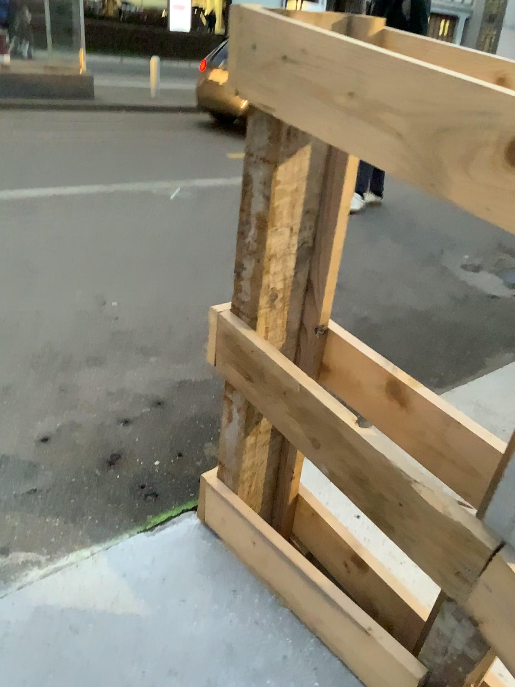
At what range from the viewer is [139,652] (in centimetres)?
106

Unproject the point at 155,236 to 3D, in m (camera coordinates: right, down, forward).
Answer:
(-0.63, -0.62, 3.55)

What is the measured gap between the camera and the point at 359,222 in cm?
402

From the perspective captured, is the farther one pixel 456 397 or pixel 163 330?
pixel 163 330

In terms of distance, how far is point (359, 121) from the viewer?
74cm

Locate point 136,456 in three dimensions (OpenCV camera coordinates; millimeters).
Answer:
(-337, 339, 1604)

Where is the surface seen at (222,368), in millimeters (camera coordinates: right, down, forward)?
(-67, 62, 1122)

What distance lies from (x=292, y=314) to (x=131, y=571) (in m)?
0.66

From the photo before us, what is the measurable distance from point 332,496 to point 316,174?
850 millimetres

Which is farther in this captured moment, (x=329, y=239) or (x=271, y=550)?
(x=271, y=550)

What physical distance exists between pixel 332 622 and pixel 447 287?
93.7 inches

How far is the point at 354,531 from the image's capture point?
1.43 metres

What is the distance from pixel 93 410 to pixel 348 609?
105cm

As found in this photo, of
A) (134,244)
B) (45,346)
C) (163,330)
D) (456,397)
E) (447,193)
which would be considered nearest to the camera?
(447,193)

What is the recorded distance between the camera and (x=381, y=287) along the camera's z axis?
9.90ft

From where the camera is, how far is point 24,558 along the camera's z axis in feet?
4.11

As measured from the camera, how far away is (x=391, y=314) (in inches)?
106

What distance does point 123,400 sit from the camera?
1.86m

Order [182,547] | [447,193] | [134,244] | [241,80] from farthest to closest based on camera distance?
1. [134,244]
2. [182,547]
3. [241,80]
4. [447,193]

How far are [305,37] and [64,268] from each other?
2.43 meters

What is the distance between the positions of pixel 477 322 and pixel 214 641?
203 centimetres

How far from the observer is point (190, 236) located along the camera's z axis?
3.58 meters
